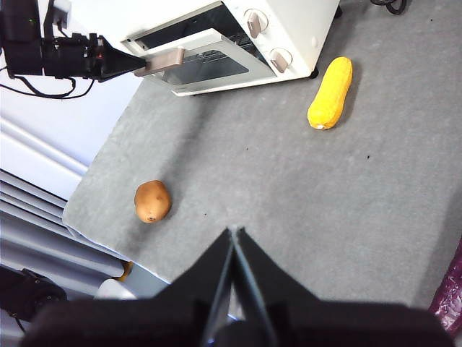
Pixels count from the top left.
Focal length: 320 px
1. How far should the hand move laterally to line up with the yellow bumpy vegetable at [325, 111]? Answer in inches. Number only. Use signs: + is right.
5.0
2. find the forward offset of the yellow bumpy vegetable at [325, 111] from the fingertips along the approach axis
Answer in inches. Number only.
13.6
